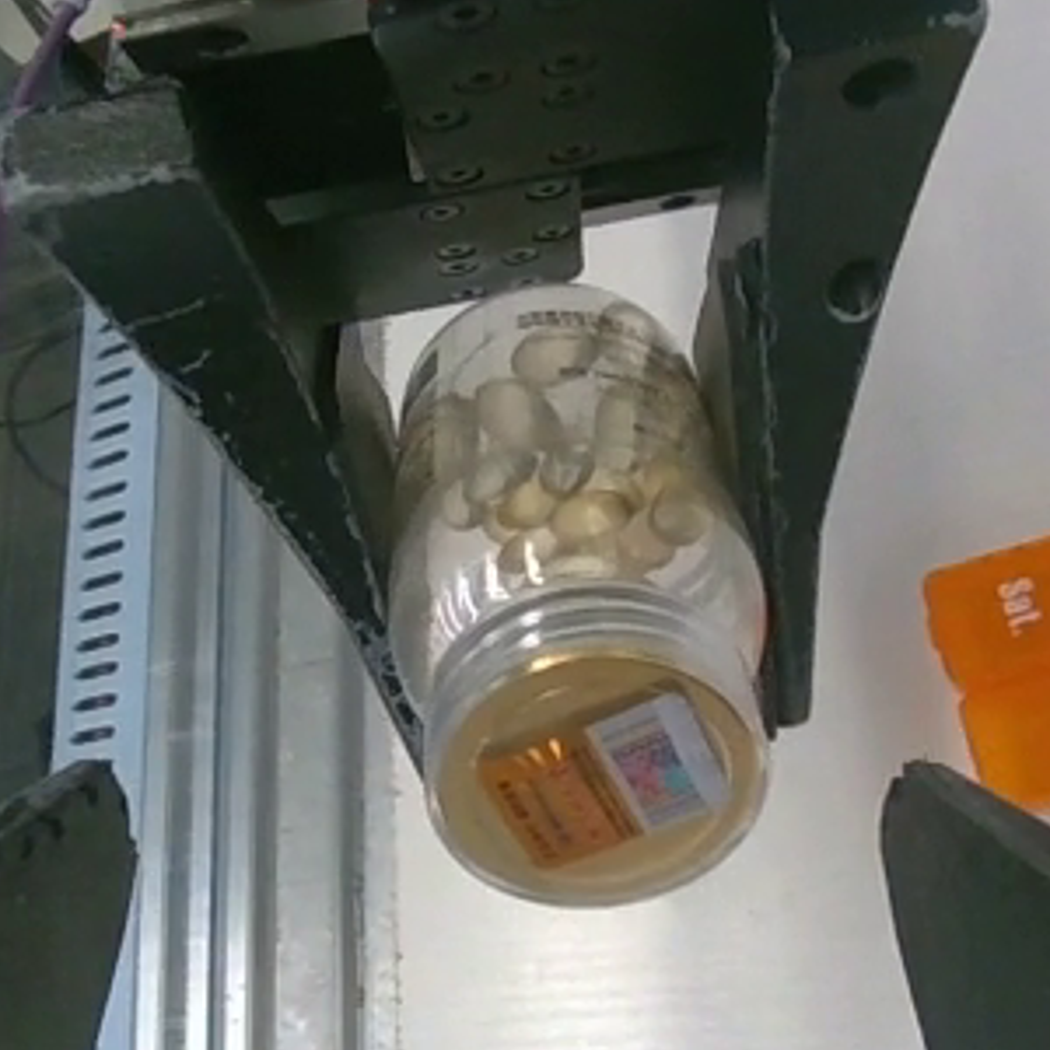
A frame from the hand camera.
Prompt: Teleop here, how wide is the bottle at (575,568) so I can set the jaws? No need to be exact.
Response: I'd estimate 48 millimeters.

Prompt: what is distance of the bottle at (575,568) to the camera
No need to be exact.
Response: Approximately 164 millimeters.

